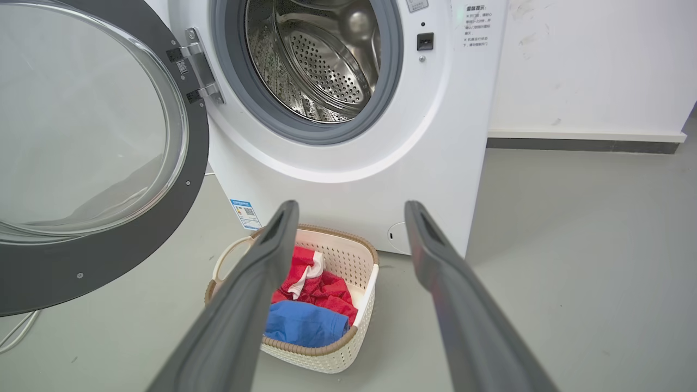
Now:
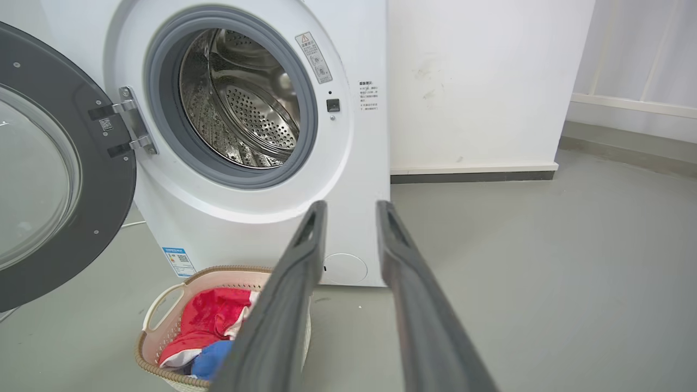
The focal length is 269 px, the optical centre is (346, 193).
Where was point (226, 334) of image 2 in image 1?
[290, 291]
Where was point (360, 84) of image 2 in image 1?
[468, 9]
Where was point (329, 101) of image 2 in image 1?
[420, 36]
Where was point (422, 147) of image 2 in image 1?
[510, 105]
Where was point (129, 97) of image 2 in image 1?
[195, 39]
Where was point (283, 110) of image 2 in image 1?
[352, 58]
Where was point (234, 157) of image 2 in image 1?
[298, 110]
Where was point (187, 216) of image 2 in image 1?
[253, 170]
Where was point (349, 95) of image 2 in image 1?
[450, 26]
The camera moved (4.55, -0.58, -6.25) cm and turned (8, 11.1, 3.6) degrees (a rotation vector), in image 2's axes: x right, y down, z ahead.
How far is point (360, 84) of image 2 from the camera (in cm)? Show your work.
In image 1: (468, 9)
Lens distortion: small
Without the rotation = (468, 9) rotated by (-8, -11.1, -3.6) degrees = (394, 64)
Parallax in x = 394 - 360 = 34 px
Pixels from centre = 394 - 346 = 48 px
Depth = (focal length × move right - pixels from centre × move ahead) / parallax = (269 × 4.55 - 48 × (-6.25)) / 34 = (1223.95 - (-300)) / 34 = 1523.95 / 34 = 44.8 cm
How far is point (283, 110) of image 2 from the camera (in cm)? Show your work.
In image 1: (352, 58)
Lens distortion: small
Without the rotation = (352, 58) rotated by (-8, -11.1, -3.6) degrees = (293, 102)
Parallax in x = 293 - 283 = 10 px
Pixels from centre = 293 - 346 = -53 px
Depth = (focal length × move right - pixels from centre × move ahead) / parallax = (269 × 4.55 - (-53) × (-6.25)) / 10 = (1223.95 - 331.25) / 10 = 892.7 / 10 = 89.3 cm
